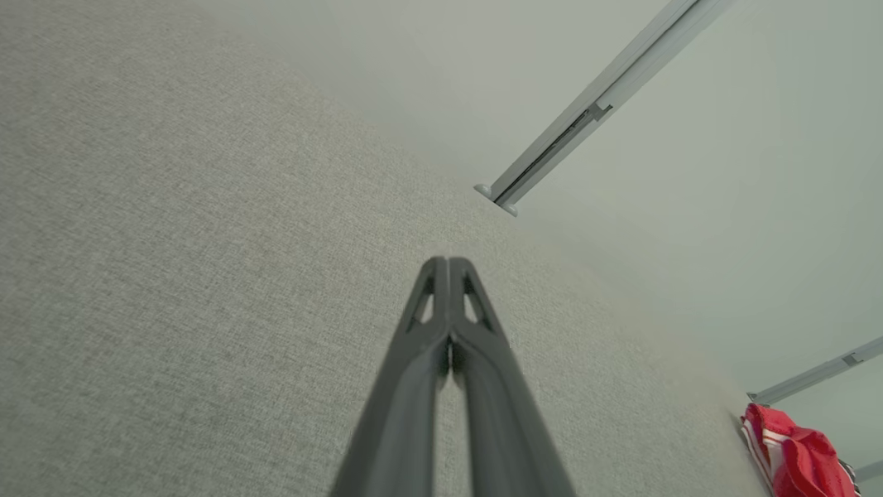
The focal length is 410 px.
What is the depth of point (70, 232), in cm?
17.4
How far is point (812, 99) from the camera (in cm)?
68.4
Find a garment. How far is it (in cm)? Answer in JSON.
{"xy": [801, 462], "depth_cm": 43.9}
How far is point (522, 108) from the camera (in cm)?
73.6
